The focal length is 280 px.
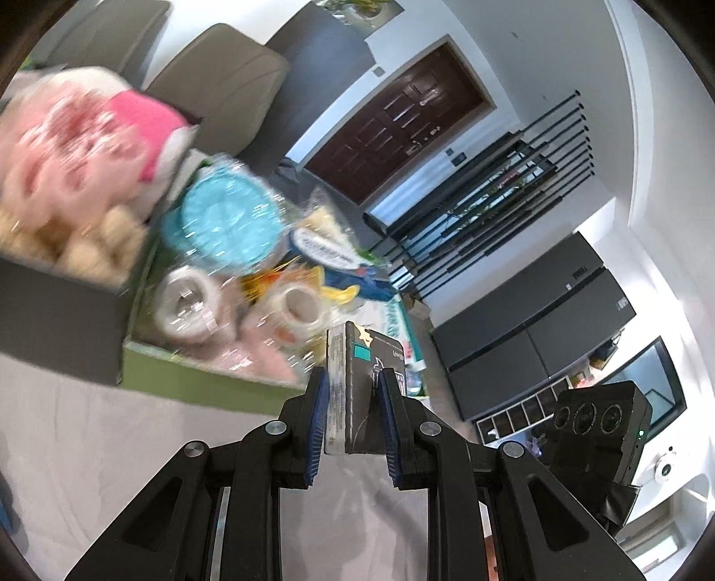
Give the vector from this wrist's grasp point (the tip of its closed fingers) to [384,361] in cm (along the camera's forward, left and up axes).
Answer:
(0.3, -1.6, 0.9)

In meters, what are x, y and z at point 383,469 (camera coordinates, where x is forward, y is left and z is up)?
(0.274, -0.036, -0.183)

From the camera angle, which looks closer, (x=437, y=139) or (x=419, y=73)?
(x=419, y=73)

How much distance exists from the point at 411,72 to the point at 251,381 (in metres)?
2.924

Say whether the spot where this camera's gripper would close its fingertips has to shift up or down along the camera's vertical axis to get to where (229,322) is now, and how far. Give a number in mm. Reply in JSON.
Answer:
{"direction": "up", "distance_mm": 25}

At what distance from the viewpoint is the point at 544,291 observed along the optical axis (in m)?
1.839

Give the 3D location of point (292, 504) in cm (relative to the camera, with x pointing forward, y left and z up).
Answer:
(18.2, 4.8, -16.1)

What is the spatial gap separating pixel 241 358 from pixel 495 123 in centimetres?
341.8

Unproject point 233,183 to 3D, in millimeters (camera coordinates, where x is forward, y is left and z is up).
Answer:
(182, 89, 94)

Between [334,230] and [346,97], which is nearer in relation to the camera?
[334,230]

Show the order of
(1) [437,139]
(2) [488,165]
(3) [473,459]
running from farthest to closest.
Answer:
(1) [437,139], (2) [488,165], (3) [473,459]

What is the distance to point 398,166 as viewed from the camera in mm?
2835

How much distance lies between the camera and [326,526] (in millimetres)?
188

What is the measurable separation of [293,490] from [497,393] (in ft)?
7.253

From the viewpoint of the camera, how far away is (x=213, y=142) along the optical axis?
0.785m

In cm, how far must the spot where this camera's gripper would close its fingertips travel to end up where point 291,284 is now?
9.1

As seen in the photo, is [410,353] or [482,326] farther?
[482,326]

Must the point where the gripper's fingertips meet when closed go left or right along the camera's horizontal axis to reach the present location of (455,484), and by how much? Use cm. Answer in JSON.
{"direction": "right", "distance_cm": 2.6}

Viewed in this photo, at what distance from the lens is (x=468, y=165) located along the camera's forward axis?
2668 millimetres

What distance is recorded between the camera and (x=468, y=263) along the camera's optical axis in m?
2.366

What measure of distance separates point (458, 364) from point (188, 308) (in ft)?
7.921

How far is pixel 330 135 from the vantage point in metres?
2.320

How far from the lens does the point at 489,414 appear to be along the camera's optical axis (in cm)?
213.7

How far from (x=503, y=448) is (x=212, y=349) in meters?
0.158

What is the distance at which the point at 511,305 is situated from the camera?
2030 millimetres

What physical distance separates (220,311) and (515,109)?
3491 millimetres

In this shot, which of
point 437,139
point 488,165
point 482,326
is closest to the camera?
point 488,165
